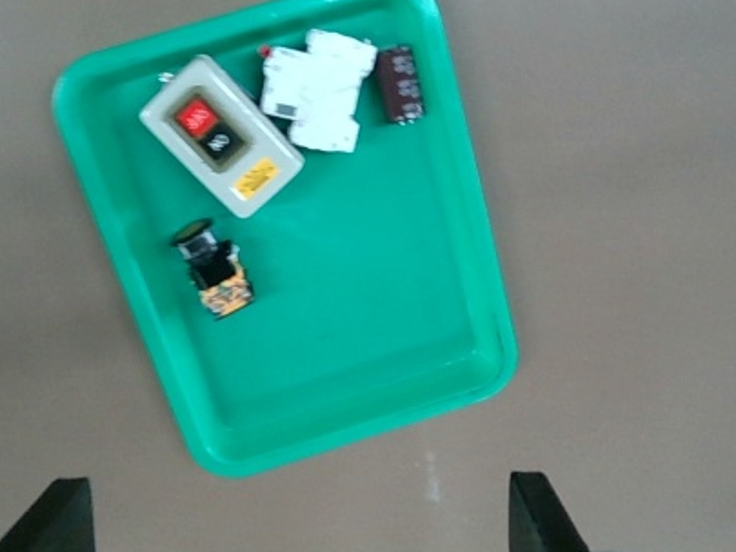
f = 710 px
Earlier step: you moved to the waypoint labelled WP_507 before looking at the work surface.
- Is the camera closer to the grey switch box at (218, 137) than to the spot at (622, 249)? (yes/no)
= Yes
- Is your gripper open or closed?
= Open
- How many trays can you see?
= There is one tray.
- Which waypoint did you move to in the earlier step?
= I moved to waypoint WP_507.
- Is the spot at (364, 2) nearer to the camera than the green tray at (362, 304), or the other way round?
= spot at (364, 2)
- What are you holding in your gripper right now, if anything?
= Nothing
